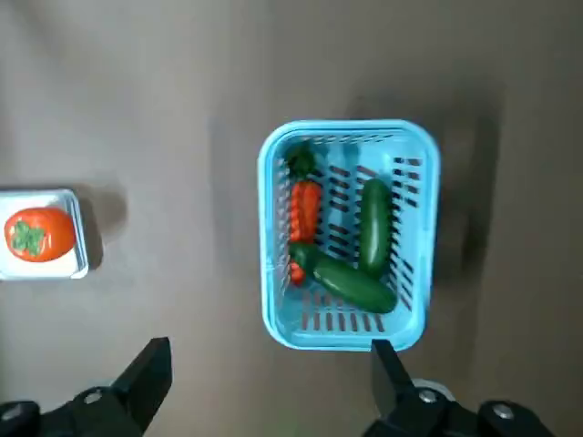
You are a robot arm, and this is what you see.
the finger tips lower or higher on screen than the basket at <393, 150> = lower
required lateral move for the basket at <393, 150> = right
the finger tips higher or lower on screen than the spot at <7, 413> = higher
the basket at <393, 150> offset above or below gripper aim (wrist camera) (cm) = 11.3 up
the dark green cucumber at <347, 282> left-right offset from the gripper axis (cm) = 8.3 to the right
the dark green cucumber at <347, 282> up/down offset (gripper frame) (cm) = 7.0 down
